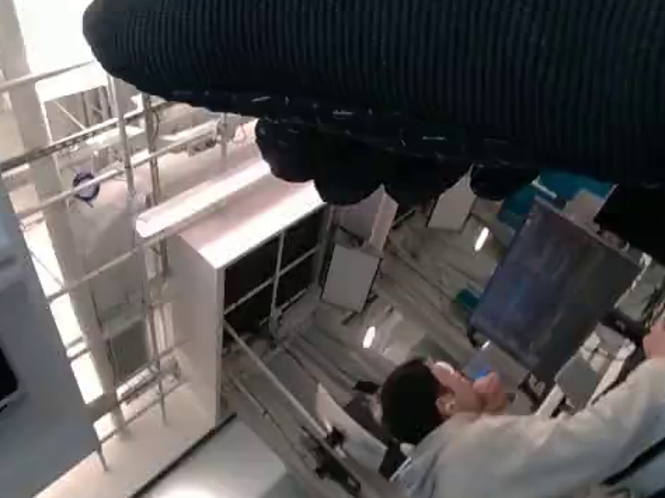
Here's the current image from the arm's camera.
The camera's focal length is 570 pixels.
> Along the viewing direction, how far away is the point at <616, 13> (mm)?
approximately 57 mm
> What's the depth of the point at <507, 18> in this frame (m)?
approximately 0.062 m
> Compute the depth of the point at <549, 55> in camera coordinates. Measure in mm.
approximately 61 mm
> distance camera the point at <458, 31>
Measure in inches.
approximately 2.5 in
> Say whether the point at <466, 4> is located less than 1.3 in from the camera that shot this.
nope
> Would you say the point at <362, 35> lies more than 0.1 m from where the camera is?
nope
